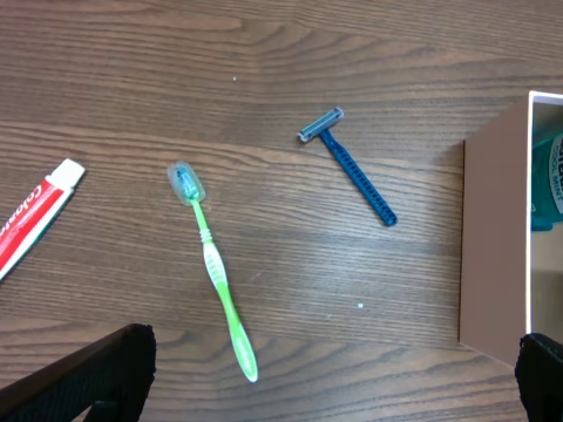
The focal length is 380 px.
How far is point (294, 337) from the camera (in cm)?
31.6
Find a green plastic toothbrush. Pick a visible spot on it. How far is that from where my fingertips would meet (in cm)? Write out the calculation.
Where the fingertips would meet: pixel (330, 346), depth ≈ 9.5 cm
Green plastic toothbrush: pixel (183, 177), depth ≈ 30.5 cm
Ahead = object depth - fingertip depth = 30.5 - 9.5 = 21.0 cm
Right of the fingertips ≈ -12.0 cm
Down from the fingertips ≈ -6.1 cm
Total distance = √(ahead² + right² + down²) = √(21.0² + (-12.0)² + (-6.1)²) = 24.9 cm
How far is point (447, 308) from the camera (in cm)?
33.2
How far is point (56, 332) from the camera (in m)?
0.299
